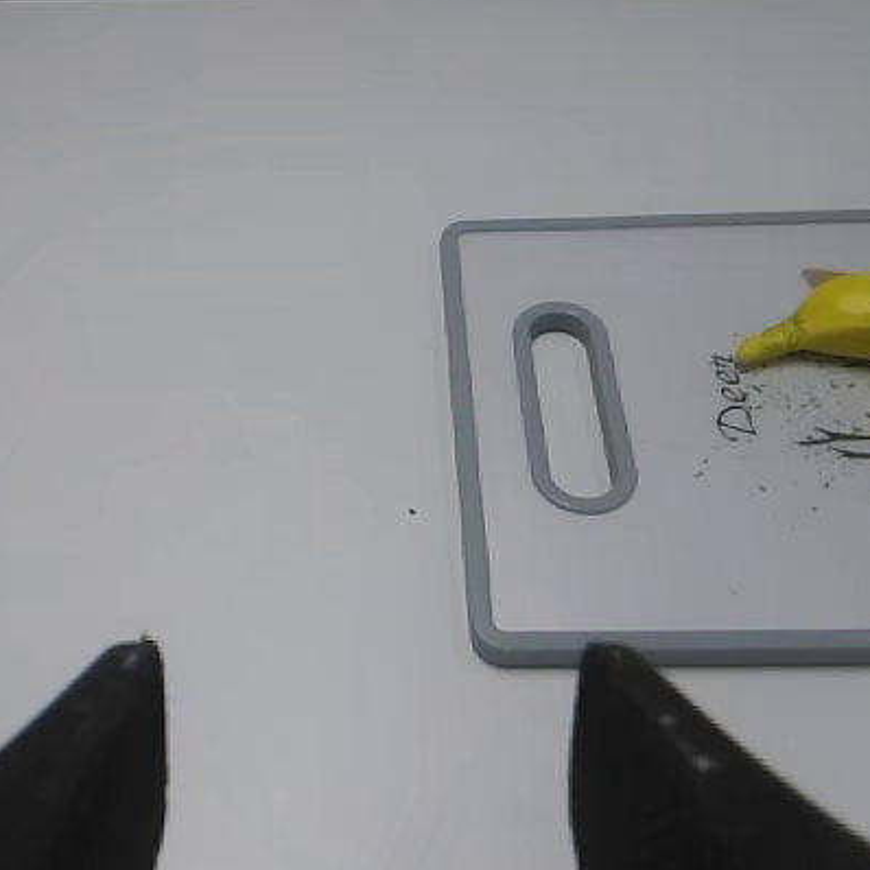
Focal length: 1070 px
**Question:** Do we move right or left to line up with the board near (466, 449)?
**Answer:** Right

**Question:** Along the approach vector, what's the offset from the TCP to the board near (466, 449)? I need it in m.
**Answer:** 0.297 m

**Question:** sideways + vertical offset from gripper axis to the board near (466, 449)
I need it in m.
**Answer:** 0.043 m right, 0.081 m down

